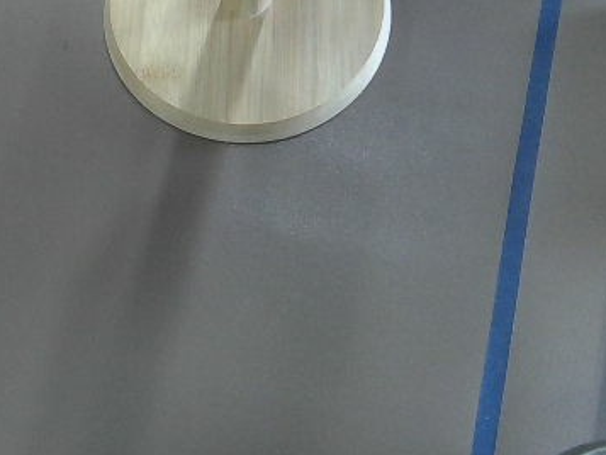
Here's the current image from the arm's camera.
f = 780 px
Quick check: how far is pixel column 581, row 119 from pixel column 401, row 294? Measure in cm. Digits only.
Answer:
13.1
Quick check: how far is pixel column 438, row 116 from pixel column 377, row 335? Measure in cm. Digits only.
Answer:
11.8
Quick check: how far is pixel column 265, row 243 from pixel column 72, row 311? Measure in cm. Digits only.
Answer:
9.9
